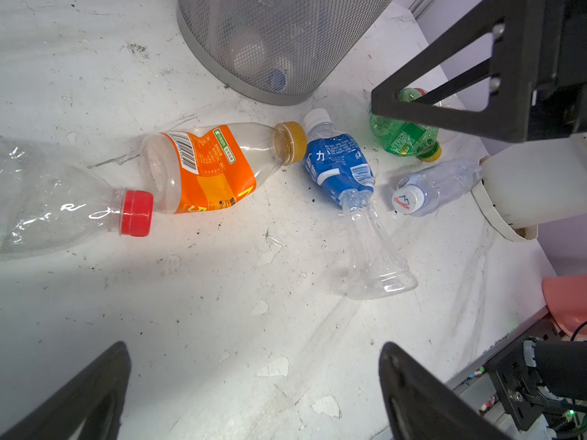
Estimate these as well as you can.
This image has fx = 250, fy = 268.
With respect to the red-capped bottle at (x=37, y=198), is the orange-label bottle at (x=212, y=168) on the right or the left as seen in the photo?
Right.

To be at the red-capped bottle at (x=37, y=198), must the orange-label bottle at (x=212, y=168) go farther from the camera or closer to it?
Closer.

